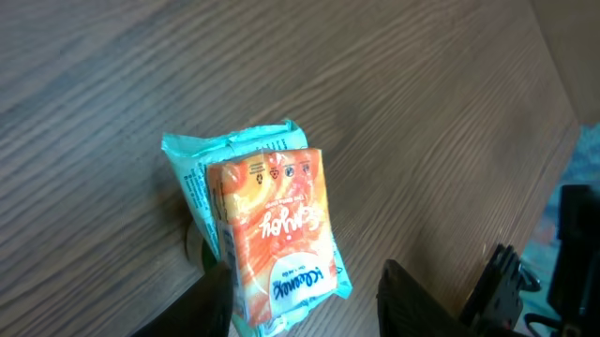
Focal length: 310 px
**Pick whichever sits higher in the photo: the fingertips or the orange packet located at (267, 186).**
The orange packet located at (267, 186).

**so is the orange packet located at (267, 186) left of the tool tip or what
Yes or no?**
Yes.

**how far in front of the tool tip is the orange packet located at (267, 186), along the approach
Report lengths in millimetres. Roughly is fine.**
49

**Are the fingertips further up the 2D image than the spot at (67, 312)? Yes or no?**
Yes.

